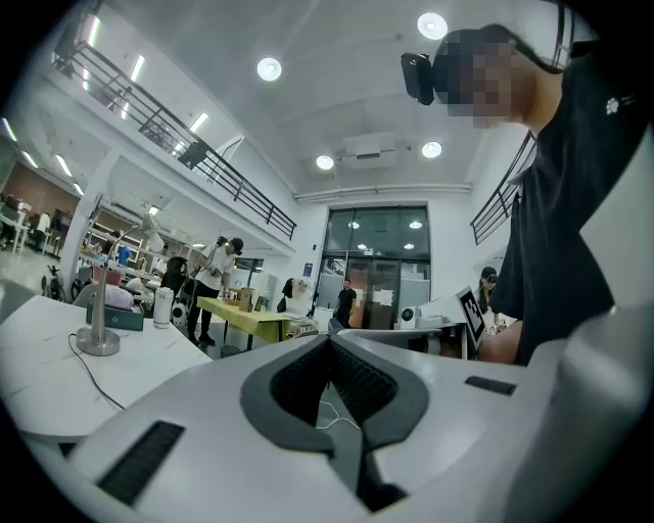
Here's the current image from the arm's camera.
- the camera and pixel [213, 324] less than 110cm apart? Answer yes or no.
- No
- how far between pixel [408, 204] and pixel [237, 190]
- 506cm
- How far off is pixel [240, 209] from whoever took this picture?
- Maybe 319cm.
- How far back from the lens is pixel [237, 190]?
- The depth is 329cm.
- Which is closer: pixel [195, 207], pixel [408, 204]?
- The nearer one is pixel [195, 207].
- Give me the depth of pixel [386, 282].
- Roughly 427cm from the viewpoint.
